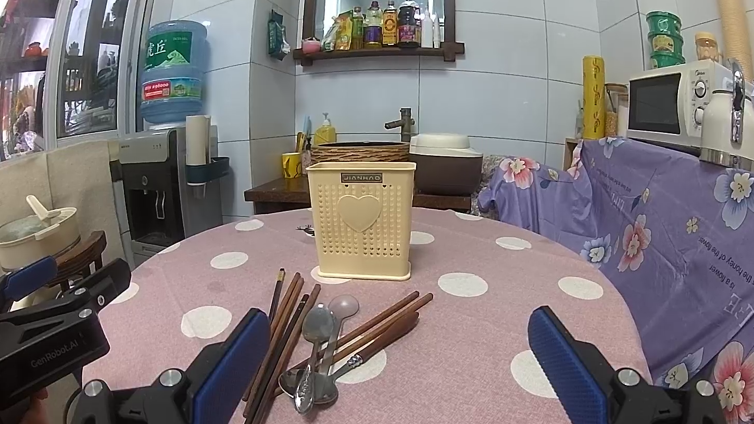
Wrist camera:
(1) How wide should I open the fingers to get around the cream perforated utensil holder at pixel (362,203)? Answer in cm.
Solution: About 13.0 cm
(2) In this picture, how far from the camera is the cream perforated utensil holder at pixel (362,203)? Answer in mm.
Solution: About 408 mm
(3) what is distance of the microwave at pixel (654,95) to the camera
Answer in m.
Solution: About 0.722 m
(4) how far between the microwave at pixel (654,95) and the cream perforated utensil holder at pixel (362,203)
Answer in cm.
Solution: About 99.8 cm
